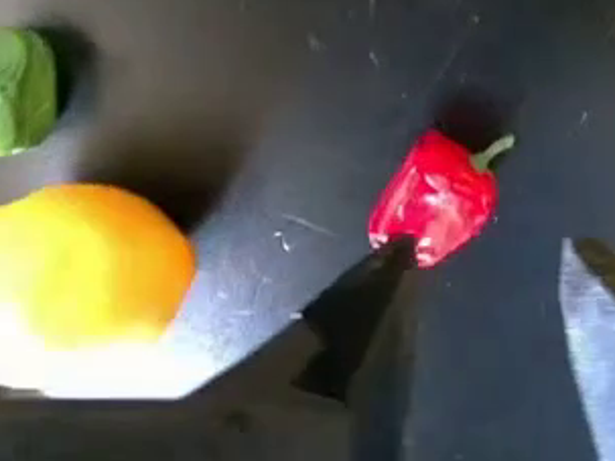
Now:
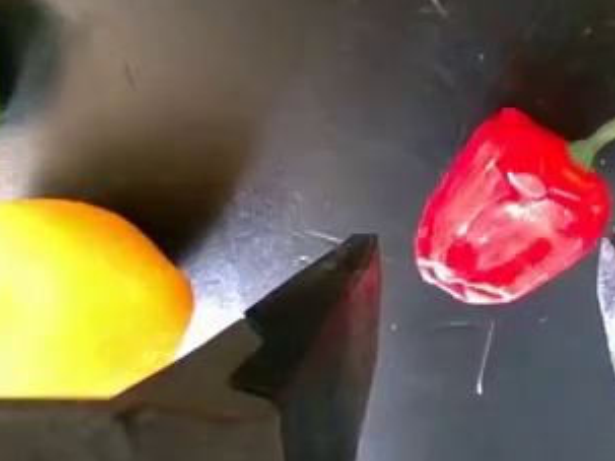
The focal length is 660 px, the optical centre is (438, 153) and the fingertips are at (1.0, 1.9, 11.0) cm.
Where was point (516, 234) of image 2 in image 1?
[433, 216]
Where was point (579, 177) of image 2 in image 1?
[475, 178]
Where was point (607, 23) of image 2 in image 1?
[488, 77]
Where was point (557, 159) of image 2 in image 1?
[461, 166]
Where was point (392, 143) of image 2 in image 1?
[345, 149]
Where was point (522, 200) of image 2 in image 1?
[436, 193]
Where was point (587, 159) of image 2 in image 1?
[482, 166]
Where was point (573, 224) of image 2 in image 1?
[471, 209]
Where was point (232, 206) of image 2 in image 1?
[228, 191]
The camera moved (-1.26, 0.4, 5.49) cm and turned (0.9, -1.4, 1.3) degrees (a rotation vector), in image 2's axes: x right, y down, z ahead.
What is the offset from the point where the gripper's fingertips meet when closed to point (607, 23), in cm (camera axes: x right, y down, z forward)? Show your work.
Match in image 1: (488, 77)
Lens distortion: small
Corrected for the turn = (488, 77) rotated by (-0.9, 1.4, -1.3) degrees = (503, 86)
Parallax in x = 503 - 607 = -104 px
Pixels from centre = 503 - 438 = 65 px
Depth = (focal length * move right - pixels from centre * move ahead) / parallax = (660 * (-1.26) - 65 * 5.49) / (-104) = (-831.6 - 356.85) / (-104) = -1188.45 / (-104) = 11.4 cm
Right of the camera = (x - centre x) * depth / focal length = (607 - 438) * 11.4 / 660 = 2.9 cm
Down from the camera = (y - centre y) * depth / focal length = (23 - 153) * 11.4 / 660 = -2.2 cm
From the fingertips = (right, down, depth) - fingertips = (2.9, -2.2, 11.4) - (1.0, 1.9, 11.0) = (1.9, -4.1, 0.4) cm
Between the fingers? no
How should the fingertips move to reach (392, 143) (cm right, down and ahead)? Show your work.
Match in image 1: (345, 149)
Lens distortion: small
Corrected for the turn = (345, 149) rotated by (-0.9, 1.4, -1.3) degrees = (361, 161)
Parallax in x = 361 - 392 = -31 px
Pixels from centre = 361 - 438 = -77 px
Depth = (focal length * move right - pixels from centre * move ahead) / parallax = (660 * (-1.26) - (-77) * 5.49) / (-31) = (-831.6 - (-422.73)) / (-31) = -408.87 / (-31) = 13.2 cm
Right of the camera = (x - centre x) * depth / focal length = (392 - 438) * 13.2 / 660 = -0.9 cm
Down from the camera = (y - centre y) * depth / focal length = (143 - 153) * 13.2 / 660 = -0.2 cm
From the fingertips = (right, down, depth) - fingertips = (-0.9, -0.2, 13.2) - (1.0, 1.9, 11.0) = (-1.9, -2.1, 2.2) cm
Between the fingers? no
